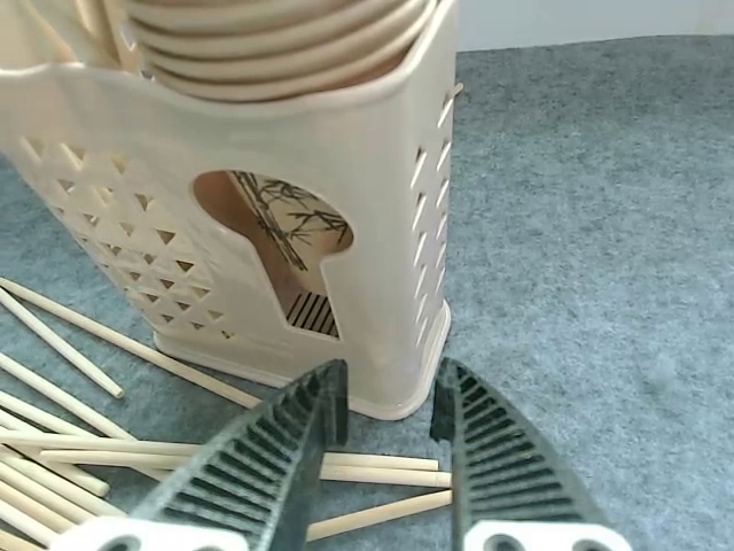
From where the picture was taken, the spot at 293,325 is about 19.5 cm away.
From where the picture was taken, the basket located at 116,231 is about 18.1 cm away.
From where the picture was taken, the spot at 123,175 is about 15.1 cm away.
